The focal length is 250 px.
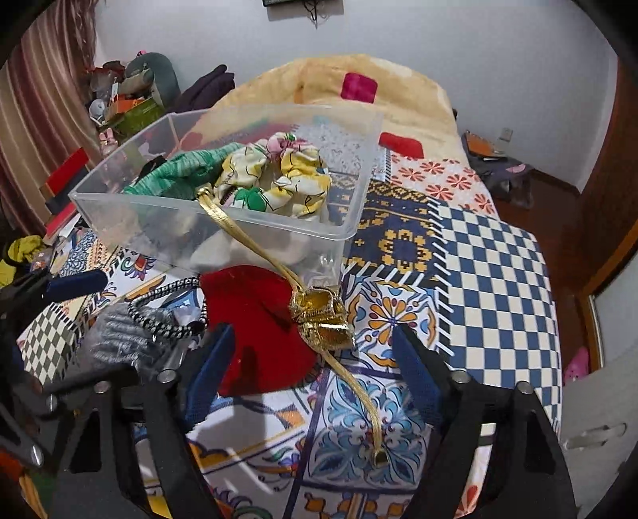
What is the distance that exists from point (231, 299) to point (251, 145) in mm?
109

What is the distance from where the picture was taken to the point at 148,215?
4.80 inches

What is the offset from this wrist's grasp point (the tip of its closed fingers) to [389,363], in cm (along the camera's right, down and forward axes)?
(4.4, 2.1, 0.1)

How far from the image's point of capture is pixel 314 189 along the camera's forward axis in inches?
5.73

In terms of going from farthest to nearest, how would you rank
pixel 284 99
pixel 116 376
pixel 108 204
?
pixel 284 99 → pixel 108 204 → pixel 116 376

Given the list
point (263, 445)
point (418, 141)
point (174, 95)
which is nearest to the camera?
point (263, 445)

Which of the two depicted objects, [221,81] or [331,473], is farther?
[221,81]

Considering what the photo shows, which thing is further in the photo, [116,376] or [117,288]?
[117,288]

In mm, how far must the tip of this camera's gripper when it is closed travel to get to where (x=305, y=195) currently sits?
80

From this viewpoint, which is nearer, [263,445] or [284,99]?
[263,445]

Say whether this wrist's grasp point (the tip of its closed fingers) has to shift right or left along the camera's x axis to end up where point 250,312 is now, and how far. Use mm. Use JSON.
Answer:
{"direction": "left", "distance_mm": 35}

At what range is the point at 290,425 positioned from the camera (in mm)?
110

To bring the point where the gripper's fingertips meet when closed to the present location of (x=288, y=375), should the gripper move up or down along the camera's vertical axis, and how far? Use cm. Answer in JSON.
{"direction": "down", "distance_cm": 2.0}

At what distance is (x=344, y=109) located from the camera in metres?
0.191

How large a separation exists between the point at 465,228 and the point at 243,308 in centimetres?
19.6

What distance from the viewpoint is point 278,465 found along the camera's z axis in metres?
0.096

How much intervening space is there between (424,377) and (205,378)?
7.8 cm

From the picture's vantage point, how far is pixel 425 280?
16.2cm

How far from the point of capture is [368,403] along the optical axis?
0.114 m

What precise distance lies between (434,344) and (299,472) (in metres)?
0.108

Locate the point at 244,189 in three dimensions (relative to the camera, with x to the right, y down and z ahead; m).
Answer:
(-0.042, -0.047, 0.143)

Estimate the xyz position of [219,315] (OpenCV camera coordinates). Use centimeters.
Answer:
(-5.5, 3.0, 13.7)

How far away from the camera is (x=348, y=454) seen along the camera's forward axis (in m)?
0.099

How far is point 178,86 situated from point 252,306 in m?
1.881

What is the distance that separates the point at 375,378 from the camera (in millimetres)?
125

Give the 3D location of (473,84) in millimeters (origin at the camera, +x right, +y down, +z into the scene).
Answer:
(910, -1014, 878)

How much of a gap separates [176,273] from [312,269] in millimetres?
123
